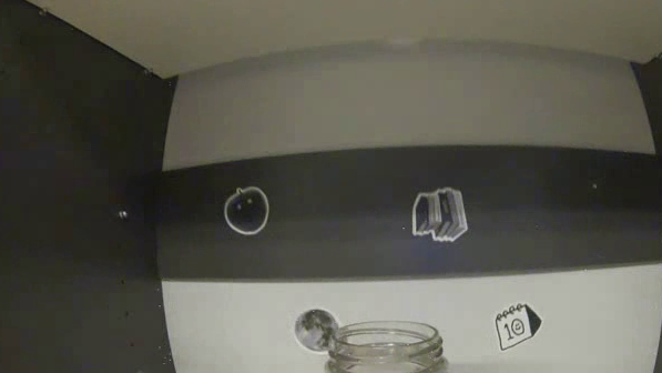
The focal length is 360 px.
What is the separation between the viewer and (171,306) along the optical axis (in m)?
0.30

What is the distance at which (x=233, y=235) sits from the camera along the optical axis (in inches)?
11.62

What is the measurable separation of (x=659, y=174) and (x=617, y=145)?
56mm

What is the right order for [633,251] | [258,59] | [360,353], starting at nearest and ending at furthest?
[360,353] → [633,251] → [258,59]

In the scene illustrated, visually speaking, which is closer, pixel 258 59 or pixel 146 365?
pixel 146 365

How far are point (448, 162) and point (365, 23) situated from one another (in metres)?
0.15

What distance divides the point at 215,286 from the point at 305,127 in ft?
0.56

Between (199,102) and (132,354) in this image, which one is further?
(199,102)

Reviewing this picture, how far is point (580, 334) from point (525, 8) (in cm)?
31.2

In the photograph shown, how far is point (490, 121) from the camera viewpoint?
0.27 meters

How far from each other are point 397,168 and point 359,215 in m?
0.05

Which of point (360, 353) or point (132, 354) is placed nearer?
point (360, 353)

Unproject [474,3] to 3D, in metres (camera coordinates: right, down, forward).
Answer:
(0.096, -0.166, 0.227)

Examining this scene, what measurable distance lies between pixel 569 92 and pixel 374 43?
0.18 m

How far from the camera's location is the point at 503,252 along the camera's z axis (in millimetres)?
251

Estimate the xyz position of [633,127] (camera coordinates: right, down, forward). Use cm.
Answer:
(27.5, -8.4, 24.7)

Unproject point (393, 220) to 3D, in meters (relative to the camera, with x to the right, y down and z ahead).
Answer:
(0.047, 0.029, 0.272)

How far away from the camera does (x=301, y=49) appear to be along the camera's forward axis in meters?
0.31

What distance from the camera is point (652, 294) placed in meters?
0.21

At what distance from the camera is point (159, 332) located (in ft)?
0.93

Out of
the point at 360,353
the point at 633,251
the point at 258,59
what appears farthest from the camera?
the point at 258,59

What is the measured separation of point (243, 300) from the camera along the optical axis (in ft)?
0.93

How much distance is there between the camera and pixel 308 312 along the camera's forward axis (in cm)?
27.2
